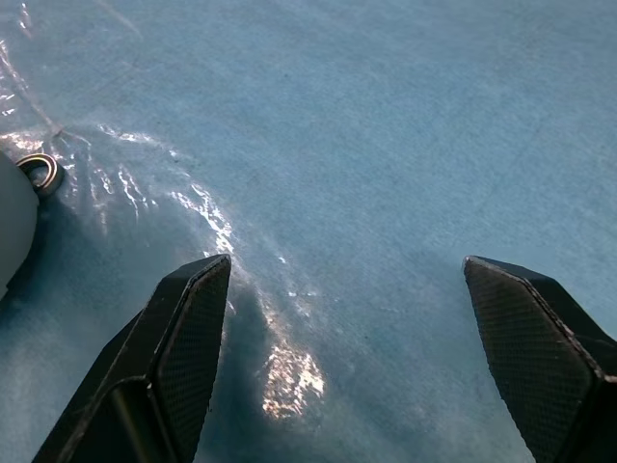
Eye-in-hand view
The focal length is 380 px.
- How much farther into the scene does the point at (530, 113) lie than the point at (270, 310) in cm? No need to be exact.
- 3 centimetres.
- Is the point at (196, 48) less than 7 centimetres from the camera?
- No.
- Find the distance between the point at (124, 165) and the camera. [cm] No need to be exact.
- 14 centimetres.
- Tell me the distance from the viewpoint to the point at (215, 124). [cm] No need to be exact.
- 15 centimetres.
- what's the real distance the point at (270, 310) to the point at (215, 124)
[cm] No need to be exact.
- 8 centimetres.
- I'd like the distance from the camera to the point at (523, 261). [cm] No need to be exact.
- 12 centimetres.
